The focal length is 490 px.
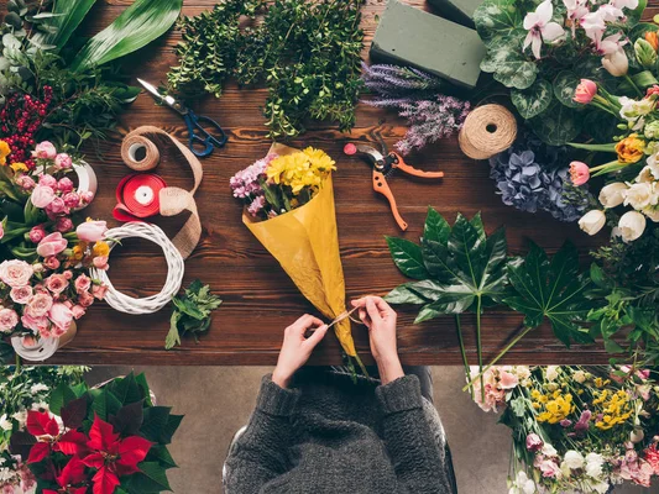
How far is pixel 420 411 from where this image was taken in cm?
132

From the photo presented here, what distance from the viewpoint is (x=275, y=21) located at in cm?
136

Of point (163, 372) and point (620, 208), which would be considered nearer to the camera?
point (620, 208)

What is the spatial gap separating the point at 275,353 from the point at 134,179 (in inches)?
25.4

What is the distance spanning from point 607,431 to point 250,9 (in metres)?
1.65

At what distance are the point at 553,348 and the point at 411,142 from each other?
0.71 meters

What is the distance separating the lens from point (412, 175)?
1417 mm

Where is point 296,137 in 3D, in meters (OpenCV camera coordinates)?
(-0.10, -0.32, 1.43)

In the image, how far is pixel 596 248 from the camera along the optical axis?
1.38 m

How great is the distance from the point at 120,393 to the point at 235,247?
0.52m

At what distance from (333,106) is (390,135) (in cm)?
18

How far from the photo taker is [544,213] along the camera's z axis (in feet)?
4.56

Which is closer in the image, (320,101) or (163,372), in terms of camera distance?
(320,101)

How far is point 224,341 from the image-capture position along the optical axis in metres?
1.43

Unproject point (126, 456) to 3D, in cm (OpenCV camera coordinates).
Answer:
(-51, 53, 126)

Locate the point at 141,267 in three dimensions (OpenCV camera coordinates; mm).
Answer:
(-545, 59, 1453)

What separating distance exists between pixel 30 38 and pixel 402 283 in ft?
4.06

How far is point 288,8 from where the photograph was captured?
1342 mm

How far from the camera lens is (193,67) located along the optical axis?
139cm

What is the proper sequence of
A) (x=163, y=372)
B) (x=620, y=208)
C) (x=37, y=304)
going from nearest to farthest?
1. (x=37, y=304)
2. (x=620, y=208)
3. (x=163, y=372)

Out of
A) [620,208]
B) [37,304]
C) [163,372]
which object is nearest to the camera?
[37,304]

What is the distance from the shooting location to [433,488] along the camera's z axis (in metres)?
1.25
